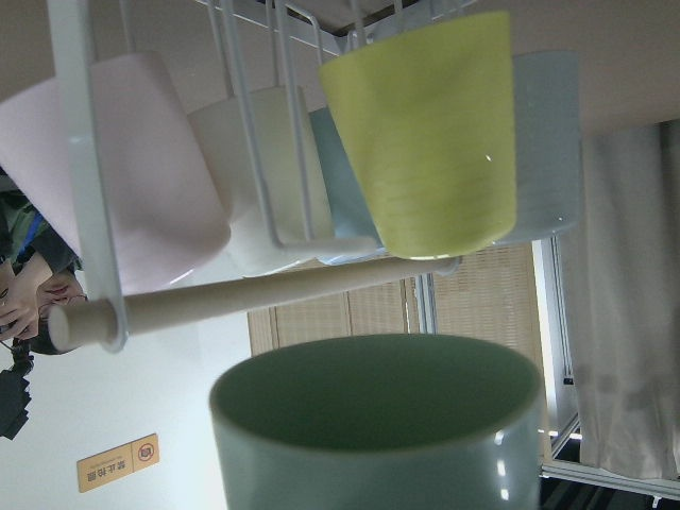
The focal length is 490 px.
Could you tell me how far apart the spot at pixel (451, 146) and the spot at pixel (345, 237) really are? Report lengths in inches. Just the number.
3.8
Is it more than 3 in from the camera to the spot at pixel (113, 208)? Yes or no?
Yes.
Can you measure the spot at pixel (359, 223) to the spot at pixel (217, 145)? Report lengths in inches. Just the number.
3.4
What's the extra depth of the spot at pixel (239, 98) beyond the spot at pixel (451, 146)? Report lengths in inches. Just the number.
1.5
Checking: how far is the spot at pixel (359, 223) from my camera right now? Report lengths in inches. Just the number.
10.4
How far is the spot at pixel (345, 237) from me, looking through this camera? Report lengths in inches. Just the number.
10.2
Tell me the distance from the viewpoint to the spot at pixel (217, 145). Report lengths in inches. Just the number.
8.7
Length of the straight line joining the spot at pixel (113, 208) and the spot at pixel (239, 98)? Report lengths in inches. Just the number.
2.9
